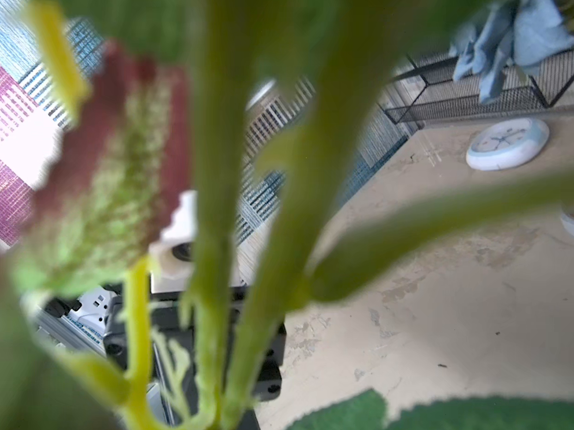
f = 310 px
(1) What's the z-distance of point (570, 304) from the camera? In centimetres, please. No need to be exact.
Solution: Estimated at 41 centimetres.
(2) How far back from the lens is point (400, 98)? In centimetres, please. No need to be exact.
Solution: Estimated at 88 centimetres.
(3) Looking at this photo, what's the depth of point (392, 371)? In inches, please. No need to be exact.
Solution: The camera is 18 inches from point (392, 371).
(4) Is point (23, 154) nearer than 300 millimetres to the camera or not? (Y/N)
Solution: N.
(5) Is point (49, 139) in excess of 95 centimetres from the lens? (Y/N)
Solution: N.
